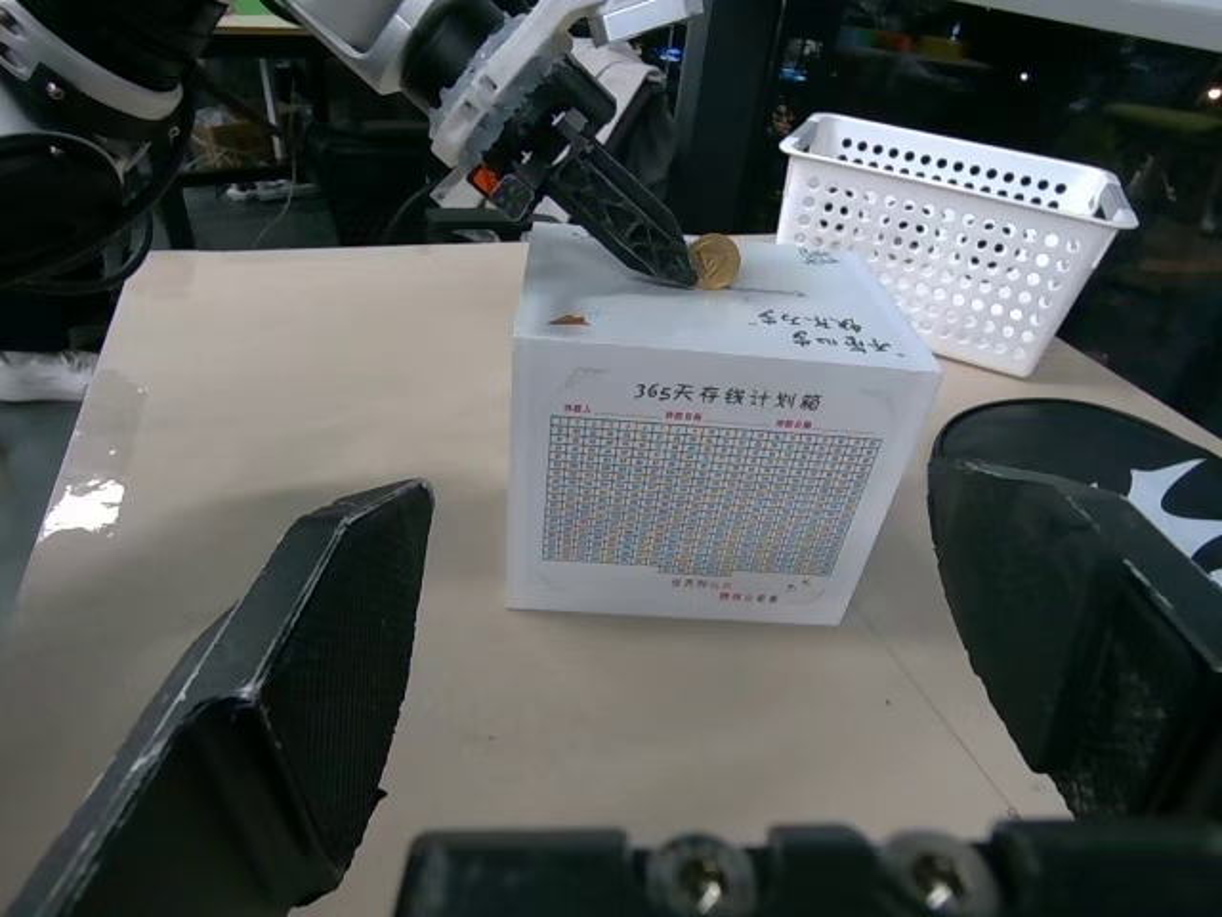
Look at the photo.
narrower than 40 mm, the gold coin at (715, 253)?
yes
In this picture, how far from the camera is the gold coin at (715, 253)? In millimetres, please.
321
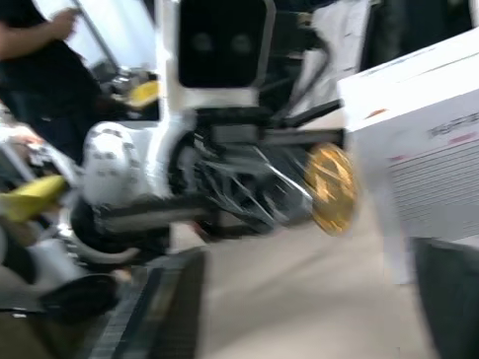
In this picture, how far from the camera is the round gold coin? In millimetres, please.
100
